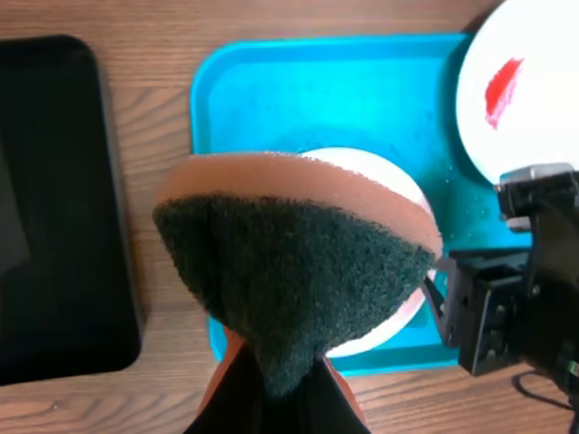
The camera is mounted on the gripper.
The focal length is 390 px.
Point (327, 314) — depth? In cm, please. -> 7.2 cm.
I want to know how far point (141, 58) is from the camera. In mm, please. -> 333 mm.
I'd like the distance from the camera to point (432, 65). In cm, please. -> 35.5 cm.
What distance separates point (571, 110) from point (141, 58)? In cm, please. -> 39.0 cm.
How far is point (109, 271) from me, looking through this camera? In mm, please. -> 351 mm.
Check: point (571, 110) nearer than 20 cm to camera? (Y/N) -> N.
